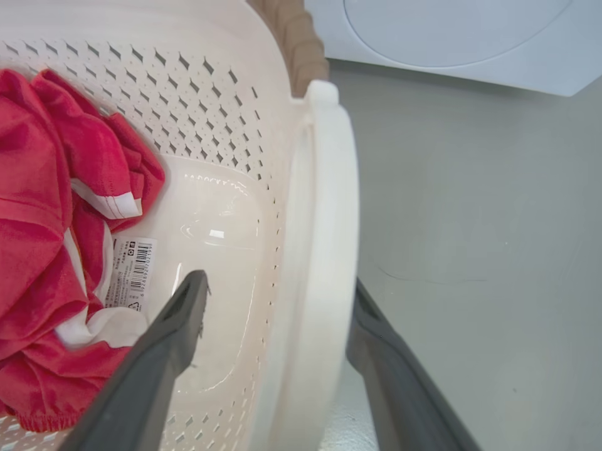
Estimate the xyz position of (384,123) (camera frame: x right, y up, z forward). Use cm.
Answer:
(5.8, 7.2, 22.8)

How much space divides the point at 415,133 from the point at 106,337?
237mm

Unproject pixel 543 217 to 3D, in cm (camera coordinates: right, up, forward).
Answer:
(15.6, 0.5, 21.5)

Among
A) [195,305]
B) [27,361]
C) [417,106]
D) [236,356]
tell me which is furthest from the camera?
[417,106]

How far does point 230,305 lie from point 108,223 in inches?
3.87

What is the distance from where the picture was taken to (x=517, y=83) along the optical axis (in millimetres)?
219

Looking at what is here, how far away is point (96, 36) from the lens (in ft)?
0.431

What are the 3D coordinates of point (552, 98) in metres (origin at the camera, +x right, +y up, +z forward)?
(0.174, 0.088, 0.229)

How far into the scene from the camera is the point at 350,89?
0.766 feet

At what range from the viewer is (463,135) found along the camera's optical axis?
0.743ft

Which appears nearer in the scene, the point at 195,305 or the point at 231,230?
the point at 195,305

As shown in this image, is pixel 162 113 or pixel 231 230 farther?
pixel 231 230

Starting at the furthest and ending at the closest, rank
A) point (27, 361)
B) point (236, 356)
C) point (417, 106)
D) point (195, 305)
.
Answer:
point (417, 106) → point (236, 356) → point (27, 361) → point (195, 305)

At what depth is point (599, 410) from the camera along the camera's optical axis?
19.4 cm

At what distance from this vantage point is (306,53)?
0.278ft

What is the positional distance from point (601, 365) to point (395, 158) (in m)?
0.177

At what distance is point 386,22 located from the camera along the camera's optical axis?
18.5 cm

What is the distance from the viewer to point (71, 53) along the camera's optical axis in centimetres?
13.7

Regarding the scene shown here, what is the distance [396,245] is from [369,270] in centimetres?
2.4

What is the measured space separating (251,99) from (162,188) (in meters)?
0.105

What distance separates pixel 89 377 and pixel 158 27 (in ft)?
0.576

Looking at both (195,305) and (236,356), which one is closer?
(195,305)

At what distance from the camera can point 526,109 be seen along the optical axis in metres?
0.229
